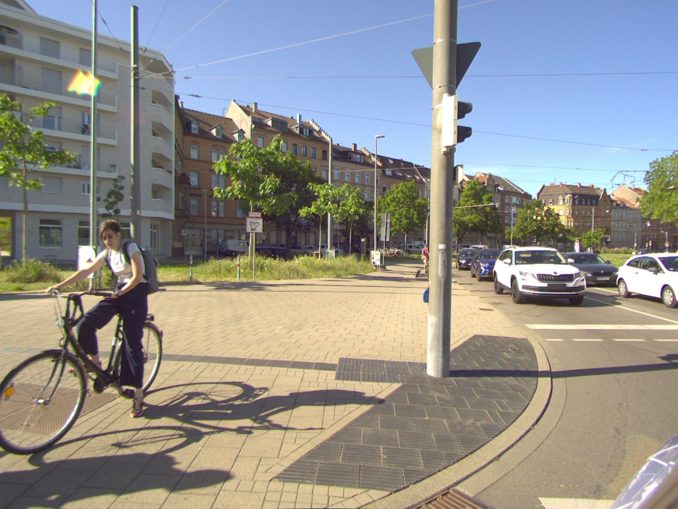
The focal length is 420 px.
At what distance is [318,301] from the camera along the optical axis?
1065cm

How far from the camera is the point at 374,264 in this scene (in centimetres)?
2671

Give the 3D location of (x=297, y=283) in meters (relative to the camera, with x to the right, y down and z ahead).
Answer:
(-1.51, 1.00, 15.26)

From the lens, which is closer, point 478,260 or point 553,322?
point 553,322

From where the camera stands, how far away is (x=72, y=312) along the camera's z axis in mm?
3222

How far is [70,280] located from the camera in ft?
11.5

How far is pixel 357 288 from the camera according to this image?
14.3 m

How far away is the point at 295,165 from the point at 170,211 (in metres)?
13.9

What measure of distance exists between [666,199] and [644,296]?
62.5 meters

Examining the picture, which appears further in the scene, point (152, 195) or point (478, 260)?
point (152, 195)

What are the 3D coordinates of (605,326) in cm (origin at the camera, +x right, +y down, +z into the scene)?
(535, 139, 865)

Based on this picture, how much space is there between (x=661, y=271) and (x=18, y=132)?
747 inches

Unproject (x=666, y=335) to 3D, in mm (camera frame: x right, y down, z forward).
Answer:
(5804, 1384, 7697)

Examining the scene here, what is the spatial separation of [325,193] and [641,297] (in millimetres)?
15756

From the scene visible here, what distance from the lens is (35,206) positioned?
3209cm

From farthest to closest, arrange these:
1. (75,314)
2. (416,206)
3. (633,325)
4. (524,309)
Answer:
1. (416,206)
2. (524,309)
3. (633,325)
4. (75,314)

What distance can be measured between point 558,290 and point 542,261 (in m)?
1.19

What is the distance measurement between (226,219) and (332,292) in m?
49.6

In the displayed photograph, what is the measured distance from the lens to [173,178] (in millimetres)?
42220

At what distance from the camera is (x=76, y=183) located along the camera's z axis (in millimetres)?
33945

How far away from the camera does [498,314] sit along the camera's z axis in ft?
32.7

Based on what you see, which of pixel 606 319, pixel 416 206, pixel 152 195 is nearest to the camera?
pixel 606 319
